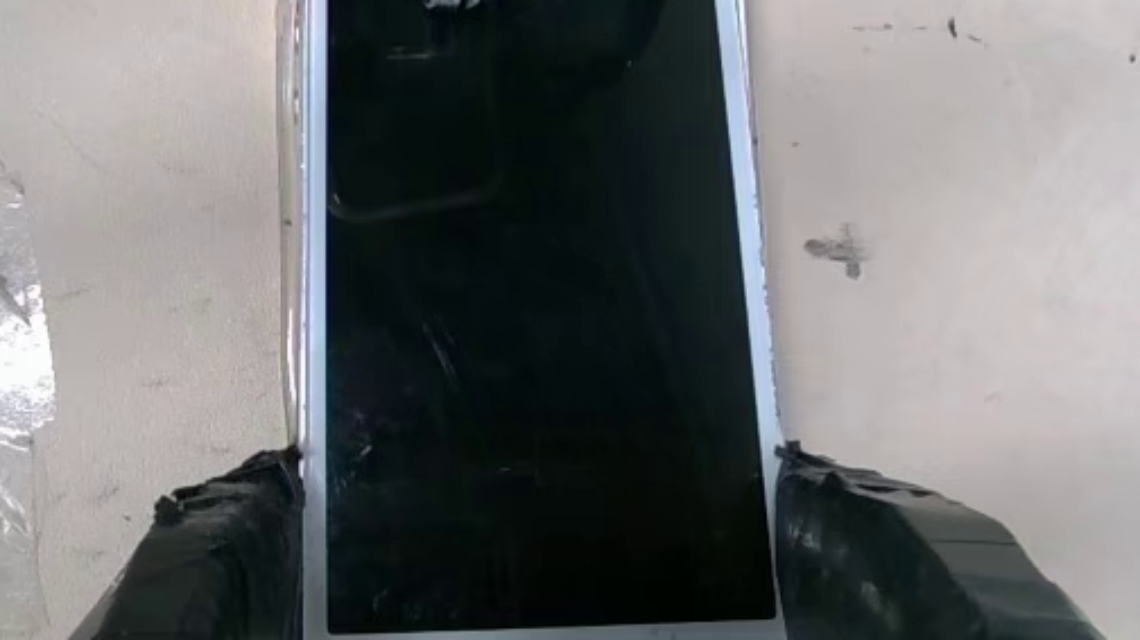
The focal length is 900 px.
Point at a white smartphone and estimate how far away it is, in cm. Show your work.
Location: (532, 390)
Edges: (291, 338), (768, 322)
Size in the image = sqrt((768 - 291)^2 + (338 - 322)^2) = 477 px
Real size ≈ 5.6 cm
Distance = focal length * real size / size in the image = 900 * 5.6 / 477 = 10.6 cm
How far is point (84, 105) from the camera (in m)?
0.11
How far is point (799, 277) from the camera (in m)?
0.12
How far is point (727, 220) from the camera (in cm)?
10.7
